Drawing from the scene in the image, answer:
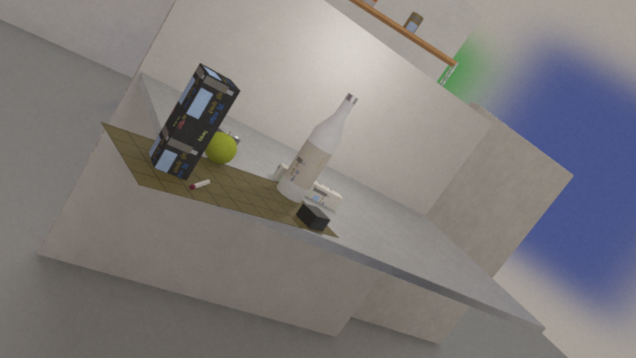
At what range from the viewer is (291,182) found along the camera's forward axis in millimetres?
1304

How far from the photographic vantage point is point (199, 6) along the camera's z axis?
1.57 meters

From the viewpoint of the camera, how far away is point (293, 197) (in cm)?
131.3

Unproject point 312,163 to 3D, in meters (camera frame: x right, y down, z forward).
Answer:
(-0.014, -0.039, 1.290)

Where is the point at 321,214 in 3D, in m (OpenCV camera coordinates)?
(0.007, 0.082, 1.226)

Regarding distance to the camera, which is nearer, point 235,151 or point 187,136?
point 187,136

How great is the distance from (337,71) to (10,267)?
1.26 m

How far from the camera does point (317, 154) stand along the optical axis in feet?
4.21

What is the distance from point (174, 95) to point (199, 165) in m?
0.53

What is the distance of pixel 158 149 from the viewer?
3.213ft

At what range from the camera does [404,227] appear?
6.097ft

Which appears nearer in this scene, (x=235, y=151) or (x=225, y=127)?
(x=235, y=151)

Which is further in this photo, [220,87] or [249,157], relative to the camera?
[249,157]

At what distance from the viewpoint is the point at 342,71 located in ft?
6.12

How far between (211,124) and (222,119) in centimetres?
2.2

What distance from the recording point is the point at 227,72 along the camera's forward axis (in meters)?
1.70

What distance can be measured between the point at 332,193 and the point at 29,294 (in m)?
0.97
